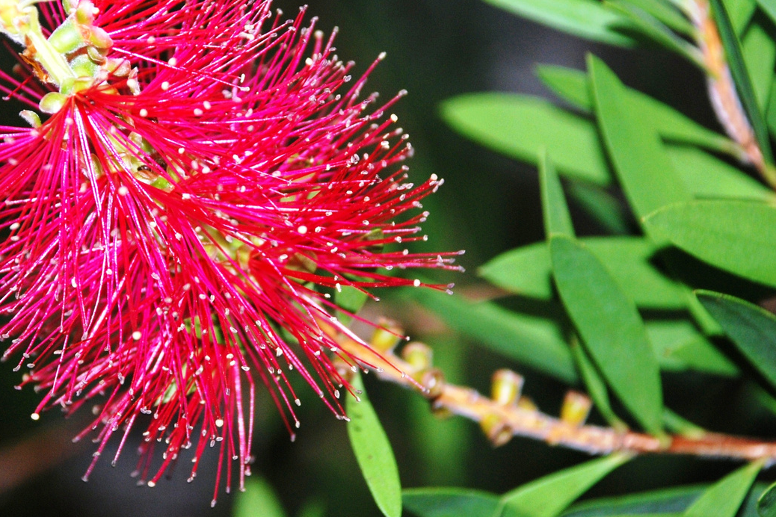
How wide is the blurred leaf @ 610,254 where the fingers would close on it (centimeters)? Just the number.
1.2
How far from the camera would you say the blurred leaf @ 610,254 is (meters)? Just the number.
0.198
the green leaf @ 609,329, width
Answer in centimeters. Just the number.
0.9
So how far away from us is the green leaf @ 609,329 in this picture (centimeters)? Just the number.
18.8
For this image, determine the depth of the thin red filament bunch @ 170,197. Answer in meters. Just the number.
0.194
